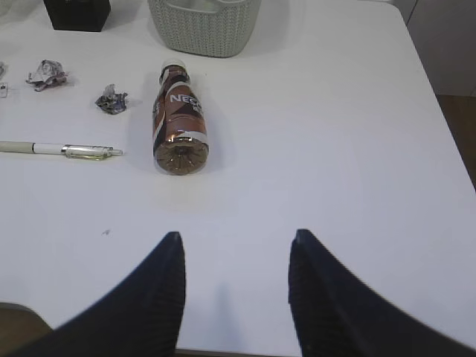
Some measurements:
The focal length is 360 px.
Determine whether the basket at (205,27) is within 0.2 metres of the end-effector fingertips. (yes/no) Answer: no
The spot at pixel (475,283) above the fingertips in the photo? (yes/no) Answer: No.
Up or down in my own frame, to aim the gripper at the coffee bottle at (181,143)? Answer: Move the gripper down.
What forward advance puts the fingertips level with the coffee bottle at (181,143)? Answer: 242 millimetres or so.
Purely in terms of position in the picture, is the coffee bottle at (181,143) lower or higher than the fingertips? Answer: The coffee bottle at (181,143) is higher in the picture.
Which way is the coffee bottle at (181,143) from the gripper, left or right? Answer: left
